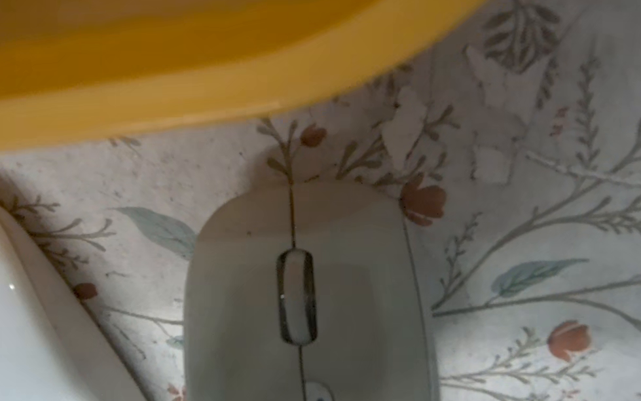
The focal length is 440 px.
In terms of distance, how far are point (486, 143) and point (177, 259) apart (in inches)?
3.67

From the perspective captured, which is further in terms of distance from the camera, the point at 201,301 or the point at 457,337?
the point at 457,337

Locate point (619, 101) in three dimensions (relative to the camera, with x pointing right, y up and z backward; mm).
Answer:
(71, 21, -105)

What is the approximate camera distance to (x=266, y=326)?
0.100 metres

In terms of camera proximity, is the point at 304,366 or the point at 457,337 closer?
the point at 304,366

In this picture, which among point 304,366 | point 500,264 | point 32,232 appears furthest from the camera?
point 32,232

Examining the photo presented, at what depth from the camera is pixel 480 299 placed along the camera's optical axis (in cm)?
12.2

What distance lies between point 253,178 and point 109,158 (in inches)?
1.65

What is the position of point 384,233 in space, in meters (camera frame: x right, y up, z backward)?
(0.015, -0.008, -0.104)

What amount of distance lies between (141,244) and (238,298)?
0.048 m

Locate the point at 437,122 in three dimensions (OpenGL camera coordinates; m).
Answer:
(0.029, 0.018, -0.112)

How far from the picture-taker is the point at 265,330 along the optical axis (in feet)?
0.328

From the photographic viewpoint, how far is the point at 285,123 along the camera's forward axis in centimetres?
11.8

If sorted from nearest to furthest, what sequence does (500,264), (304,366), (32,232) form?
(304,366)
(500,264)
(32,232)

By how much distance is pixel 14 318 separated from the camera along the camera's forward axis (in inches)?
4.83

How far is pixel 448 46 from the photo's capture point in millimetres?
107

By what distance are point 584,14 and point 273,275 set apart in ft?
0.292

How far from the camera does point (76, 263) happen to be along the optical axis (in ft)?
0.458

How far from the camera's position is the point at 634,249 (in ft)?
0.369

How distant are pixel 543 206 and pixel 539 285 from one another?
0.84 inches

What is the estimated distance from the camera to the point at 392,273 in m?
0.102

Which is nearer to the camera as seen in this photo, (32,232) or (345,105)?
(345,105)

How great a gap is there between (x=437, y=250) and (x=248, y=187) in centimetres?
5.5
